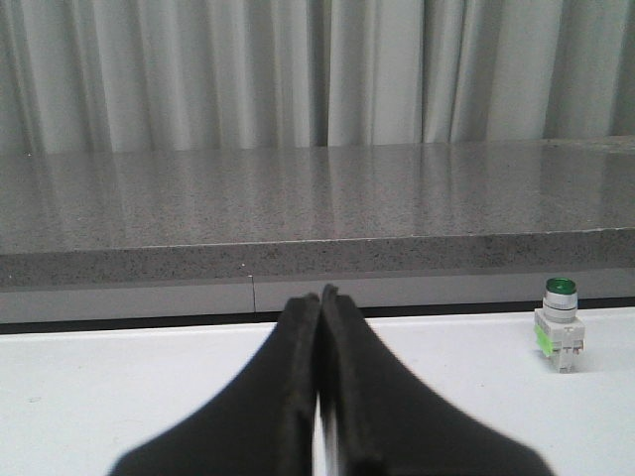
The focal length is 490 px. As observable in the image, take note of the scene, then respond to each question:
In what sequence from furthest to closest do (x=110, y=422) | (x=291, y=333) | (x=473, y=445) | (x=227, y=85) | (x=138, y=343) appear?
(x=227, y=85) → (x=138, y=343) → (x=110, y=422) → (x=291, y=333) → (x=473, y=445)

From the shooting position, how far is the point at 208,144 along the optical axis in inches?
45.37

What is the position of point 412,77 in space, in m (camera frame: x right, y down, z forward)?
(0.208, -0.305, 1.079)

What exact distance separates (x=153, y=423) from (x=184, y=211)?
0.990 feet

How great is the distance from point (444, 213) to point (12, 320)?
1.666ft

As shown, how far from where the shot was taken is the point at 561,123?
47.31 inches

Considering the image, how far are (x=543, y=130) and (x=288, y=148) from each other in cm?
60.7

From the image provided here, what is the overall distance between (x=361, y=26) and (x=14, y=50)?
766 millimetres

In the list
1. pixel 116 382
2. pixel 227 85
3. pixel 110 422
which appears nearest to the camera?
pixel 110 422

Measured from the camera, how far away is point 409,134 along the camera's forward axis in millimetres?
1119

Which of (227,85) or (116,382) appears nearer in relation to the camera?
(116,382)

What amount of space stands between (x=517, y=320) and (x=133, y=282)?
420 mm

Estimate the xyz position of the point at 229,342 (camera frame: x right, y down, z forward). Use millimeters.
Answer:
(-92, 132, 508)

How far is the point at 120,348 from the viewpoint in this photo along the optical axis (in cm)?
50.2

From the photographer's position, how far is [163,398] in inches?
16.78

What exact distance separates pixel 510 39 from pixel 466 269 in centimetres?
78.7

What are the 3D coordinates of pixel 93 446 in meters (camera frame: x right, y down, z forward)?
(-0.171, 0.176, 0.374)

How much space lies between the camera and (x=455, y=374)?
44.8 centimetres

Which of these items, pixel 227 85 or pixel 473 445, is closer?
pixel 473 445

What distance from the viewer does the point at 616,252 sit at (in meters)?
0.528

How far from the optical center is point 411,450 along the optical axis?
59 millimetres

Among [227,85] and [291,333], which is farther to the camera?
[227,85]

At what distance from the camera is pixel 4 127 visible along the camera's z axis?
111.1 centimetres
